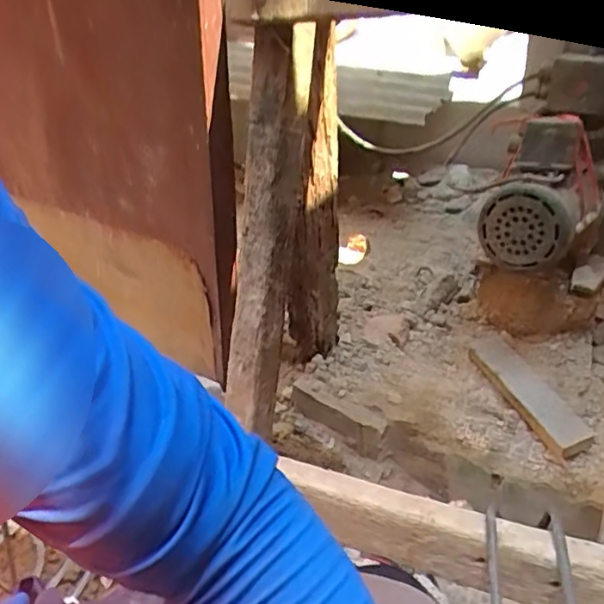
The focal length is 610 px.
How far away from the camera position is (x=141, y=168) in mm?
745

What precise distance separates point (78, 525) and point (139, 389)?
0.057m

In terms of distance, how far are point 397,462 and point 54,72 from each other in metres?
0.708

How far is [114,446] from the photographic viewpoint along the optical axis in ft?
0.778

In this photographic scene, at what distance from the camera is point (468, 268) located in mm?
1241

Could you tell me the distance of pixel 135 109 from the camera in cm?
71.6

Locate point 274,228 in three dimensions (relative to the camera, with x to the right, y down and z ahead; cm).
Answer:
(-2.8, -7.4, 61.2)

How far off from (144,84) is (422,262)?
0.619 m

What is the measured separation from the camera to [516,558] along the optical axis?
512 mm

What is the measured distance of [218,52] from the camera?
624 mm

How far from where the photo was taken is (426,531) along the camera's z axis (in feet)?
1.777

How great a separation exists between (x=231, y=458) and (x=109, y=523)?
2.25 inches

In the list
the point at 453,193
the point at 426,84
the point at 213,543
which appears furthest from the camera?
the point at 453,193

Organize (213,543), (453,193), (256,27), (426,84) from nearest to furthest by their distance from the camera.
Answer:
(213,543) < (256,27) < (426,84) < (453,193)

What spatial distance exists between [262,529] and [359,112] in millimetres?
1267

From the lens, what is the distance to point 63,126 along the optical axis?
0.798 meters

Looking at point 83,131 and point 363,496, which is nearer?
point 363,496

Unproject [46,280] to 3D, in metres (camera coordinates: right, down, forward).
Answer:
(-0.101, -0.008, 0.238)

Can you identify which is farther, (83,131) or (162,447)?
(83,131)

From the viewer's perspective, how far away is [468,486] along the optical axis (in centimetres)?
84.7

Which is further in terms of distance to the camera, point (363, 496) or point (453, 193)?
point (453, 193)

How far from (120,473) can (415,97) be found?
1.165m

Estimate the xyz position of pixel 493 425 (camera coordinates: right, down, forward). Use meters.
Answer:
(0.275, 0.177, 0.869)
